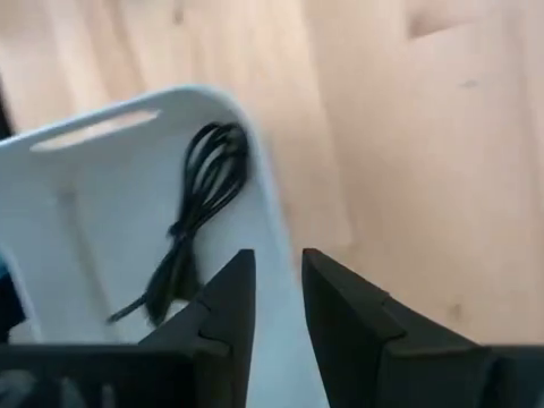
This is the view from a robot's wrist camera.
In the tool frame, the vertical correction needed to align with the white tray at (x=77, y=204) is 23mm down.
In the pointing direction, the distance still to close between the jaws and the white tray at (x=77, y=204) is 113mm.
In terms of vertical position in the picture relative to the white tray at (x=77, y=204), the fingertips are further down.
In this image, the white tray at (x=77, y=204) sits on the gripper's left.
